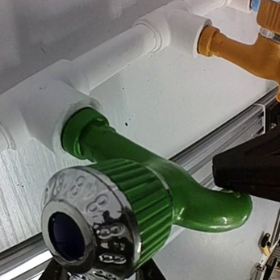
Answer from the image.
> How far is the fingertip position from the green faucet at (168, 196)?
Estimated at 3.8 centimeters.
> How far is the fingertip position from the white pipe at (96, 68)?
Estimated at 13.2 centimeters.
